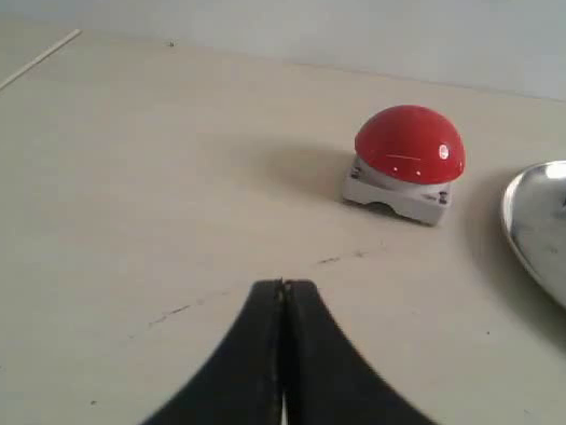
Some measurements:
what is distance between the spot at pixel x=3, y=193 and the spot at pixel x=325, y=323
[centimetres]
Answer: ~39.4cm
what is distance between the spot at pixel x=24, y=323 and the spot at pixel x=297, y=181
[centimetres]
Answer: ~23.9cm
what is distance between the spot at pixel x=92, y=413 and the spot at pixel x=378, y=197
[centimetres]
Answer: ~26.3cm
